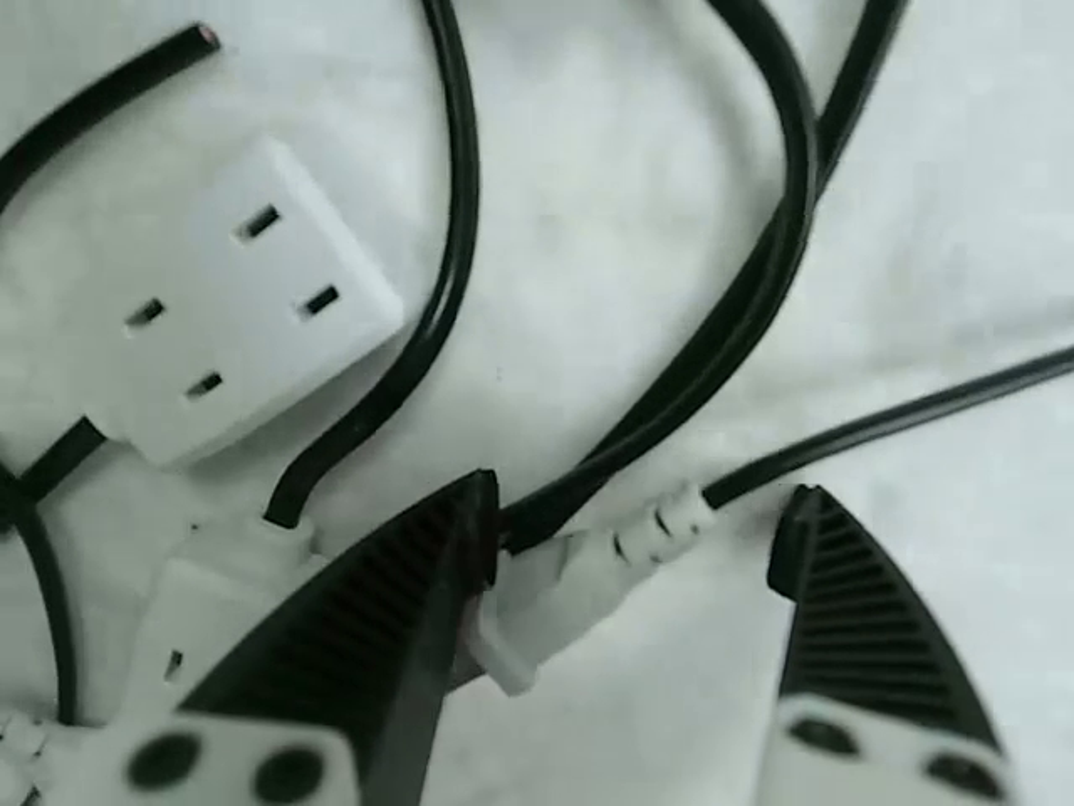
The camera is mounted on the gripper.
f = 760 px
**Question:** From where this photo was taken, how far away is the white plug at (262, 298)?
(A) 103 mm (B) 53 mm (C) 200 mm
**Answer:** A

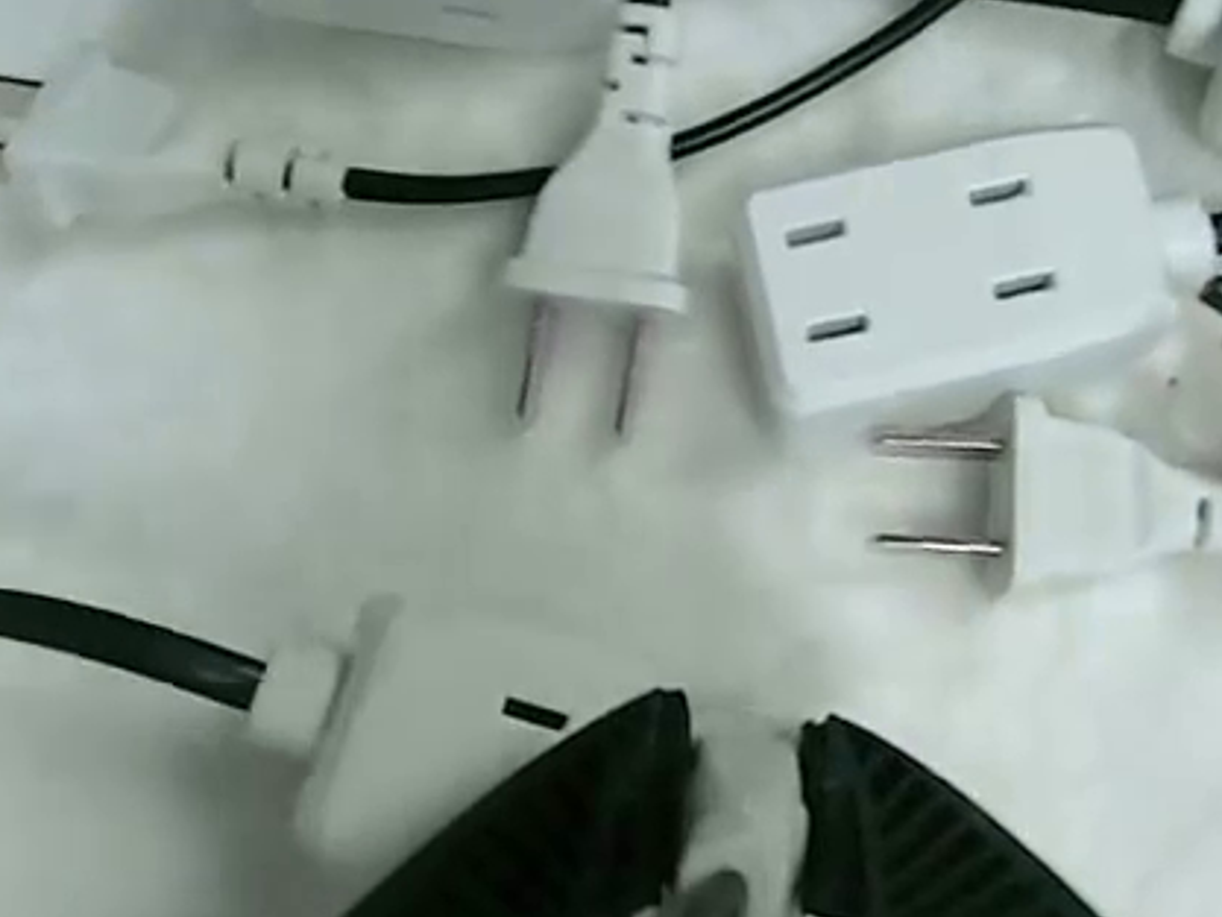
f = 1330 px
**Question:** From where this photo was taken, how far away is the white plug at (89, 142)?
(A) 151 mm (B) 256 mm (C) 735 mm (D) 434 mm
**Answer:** A

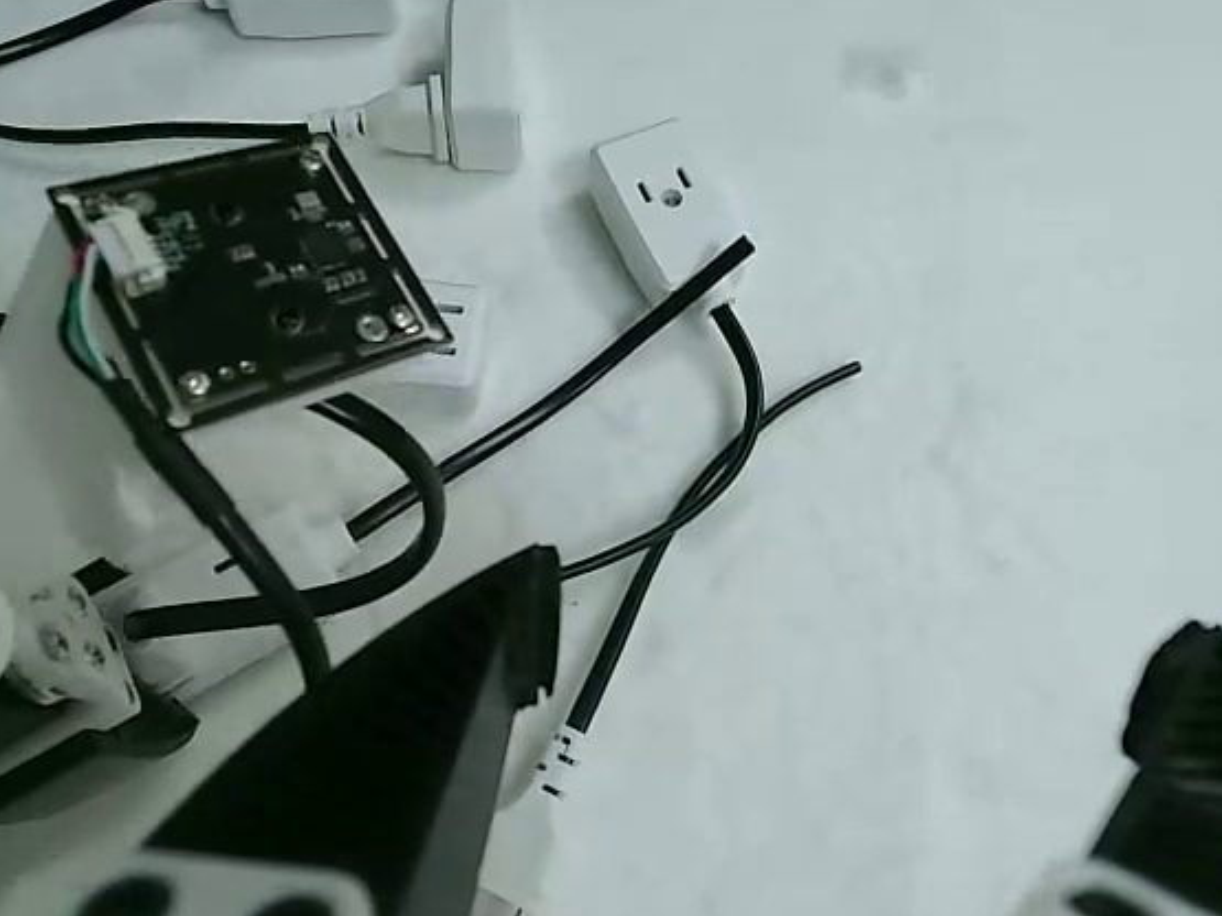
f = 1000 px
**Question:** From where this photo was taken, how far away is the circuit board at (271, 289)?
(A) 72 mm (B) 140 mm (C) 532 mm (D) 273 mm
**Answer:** B

